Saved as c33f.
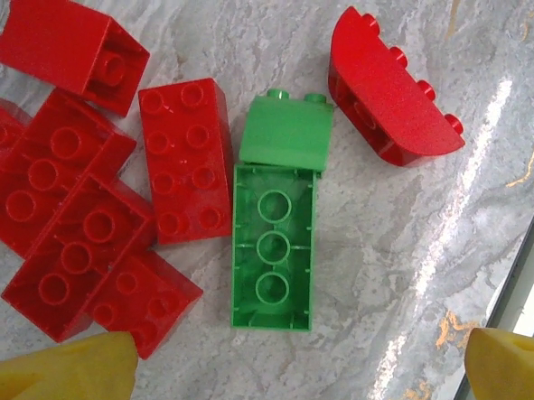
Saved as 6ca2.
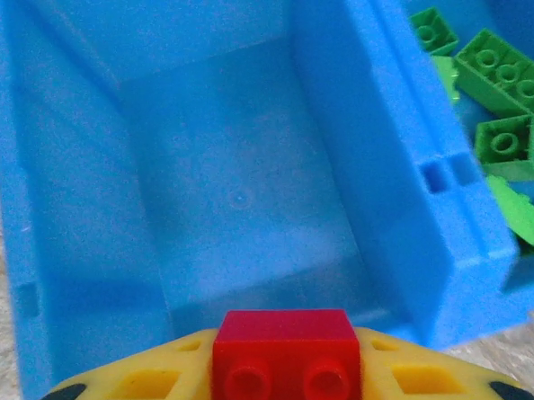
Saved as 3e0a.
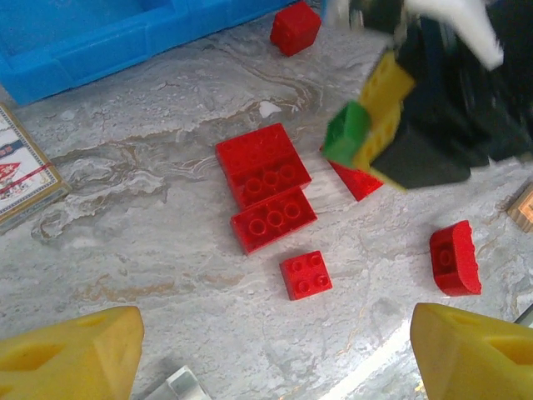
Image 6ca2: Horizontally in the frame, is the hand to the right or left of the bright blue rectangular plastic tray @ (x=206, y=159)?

Right

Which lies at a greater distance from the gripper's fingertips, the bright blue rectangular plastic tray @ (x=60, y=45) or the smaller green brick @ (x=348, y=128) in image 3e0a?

The bright blue rectangular plastic tray

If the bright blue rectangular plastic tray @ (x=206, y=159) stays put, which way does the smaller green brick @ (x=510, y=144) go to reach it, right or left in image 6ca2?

Left

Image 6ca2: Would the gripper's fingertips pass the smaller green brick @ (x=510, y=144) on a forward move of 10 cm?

No

